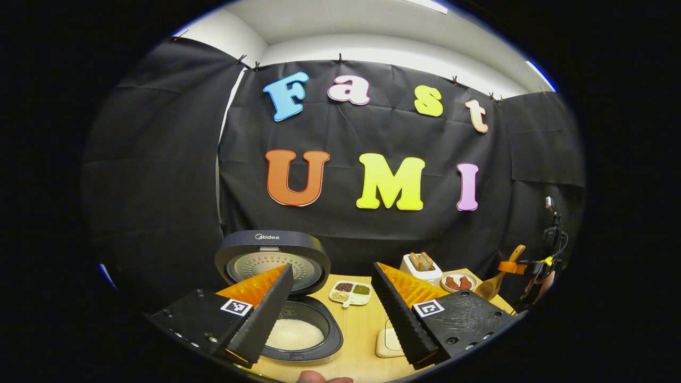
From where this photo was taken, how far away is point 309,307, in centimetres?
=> About 30.6 centimetres
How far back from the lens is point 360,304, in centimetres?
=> About 47.5 centimetres
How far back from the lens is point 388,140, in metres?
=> About 0.774 metres
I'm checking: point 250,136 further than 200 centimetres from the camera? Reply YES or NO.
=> NO
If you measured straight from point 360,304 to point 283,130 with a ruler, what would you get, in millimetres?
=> About 932 millimetres
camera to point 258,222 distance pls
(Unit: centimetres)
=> About 77.2 centimetres
